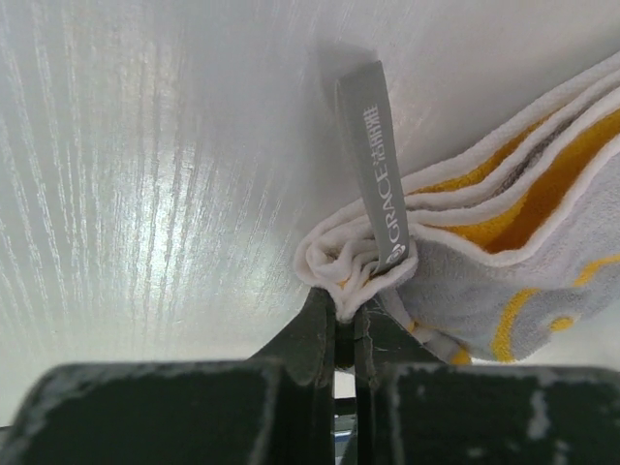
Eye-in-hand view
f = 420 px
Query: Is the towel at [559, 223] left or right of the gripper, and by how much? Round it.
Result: Right 0.07 metres.
